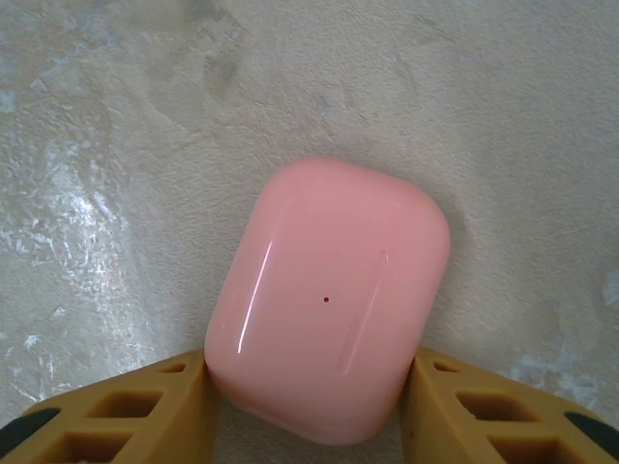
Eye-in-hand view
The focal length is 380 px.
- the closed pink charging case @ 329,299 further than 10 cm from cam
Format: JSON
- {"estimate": false}
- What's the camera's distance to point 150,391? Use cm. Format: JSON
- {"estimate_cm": 7.2}
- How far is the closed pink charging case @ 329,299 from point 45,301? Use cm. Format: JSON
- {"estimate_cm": 7.7}
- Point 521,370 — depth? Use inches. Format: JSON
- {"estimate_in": 3.7}
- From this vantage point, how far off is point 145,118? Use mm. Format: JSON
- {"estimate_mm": 103}
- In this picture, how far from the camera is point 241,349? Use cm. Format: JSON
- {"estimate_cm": 7.7}
